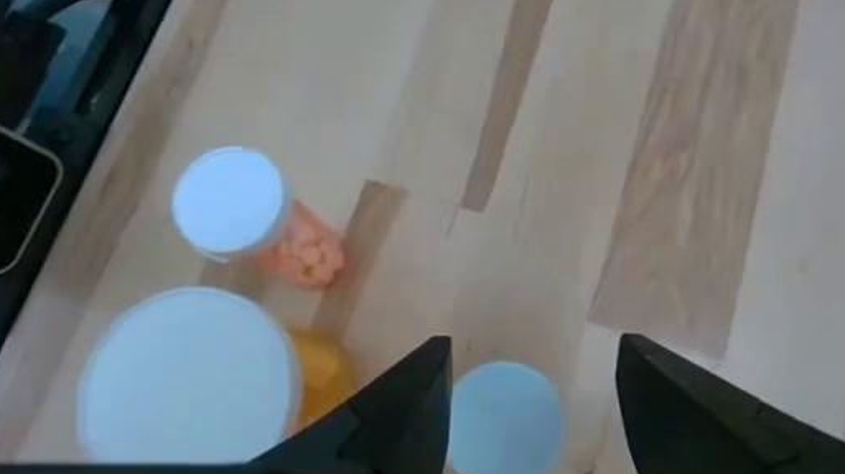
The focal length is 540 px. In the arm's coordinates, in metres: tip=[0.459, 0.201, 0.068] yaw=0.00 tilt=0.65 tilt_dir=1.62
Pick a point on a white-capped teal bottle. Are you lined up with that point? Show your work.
White-capped teal bottle: at (504, 425)
Going straight down, the gripper lands at: (539, 362)
Error right in the image ~ -0.007 m
Error up in the image ~ -0.013 m
Image right, in the arm's axes = (cos(yaw), sin(yaw)) = (cos(0.00), sin(0.00)) = (1.000, 0.000)
Image up, in the arm's axes = (-sin(yaw), cos(yaw)) = (0.000, 1.000)
Move = error right * image right + error up * image up = -0.007 * (1.000, 0.000) + (-0.013) * (0.000, 1.000) = (-0.007, -0.013) m
Goal = tip + move = (0.459, 0.201) + (-0.007, -0.013) = (0.452, 0.188) m
Length of the move = sqrt((-0.007)**2 + (-0.013)**2) = 0.015 m
Lined up (within 0.02 m)? 0.015 < 0.02, so yes
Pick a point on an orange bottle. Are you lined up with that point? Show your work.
Orange bottle: at (201, 374)
Going straight down, the gripper lands at: (539, 362)
Error right in the image ~ -0.070 m
Error up in the image ~ -0.003 m
Image right, in the arm's axes = (cos(yaw), sin(yaw)) = (cos(0.00), sin(0.00)) = (1.000, 0.000)
Image up, in the arm's axes = (-sin(yaw), cos(yaw)) = (0.000, 1.000)
Move = error right * image right + error up * image up = -0.070 * (1.000, 0.000) + (-0.003) * (0.000, 1.000) = (-0.070, -0.003) m
Goal = tip + move = (0.459, 0.201) + (-0.070, -0.003) = (0.389, 0.198) m
Length of the move = sqrt((-0.070)**2 + (-0.003)**2) = 0.070 m
Lined up (within 0.02 m)? 0.070 >= 0.02, so no
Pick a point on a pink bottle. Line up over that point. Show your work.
Pink bottle: at (251, 216)
Going straight down, the gripper lands at: (539, 362)
Error right in the image ~ -0.065 m
Error up in the image ~ 0.033 m
Image right, in the arm's axes = (cos(yaw), sin(yaw)) = (cos(0.00), sin(0.00)) = (1.000, 0.000)
Image up, in the arm's axes = (-sin(yaw), cos(yaw)) = (0.000, 1.000)
Move = error right * image right + error up * image up = -0.065 * (1.000, 0.000) + 0.033 * (0.000, 1.000) = (-0.065, 0.033) m
Goal = tip + move = (0.459, 0.201) + (-0.065, 0.033) = (0.394, 0.234) m
Length of the move = sqrt((-0.065)**2 + 0.033**2) = 0.073 m
Lined up before moving (within 0.02 m)? 0.073 >= 0.02, so no
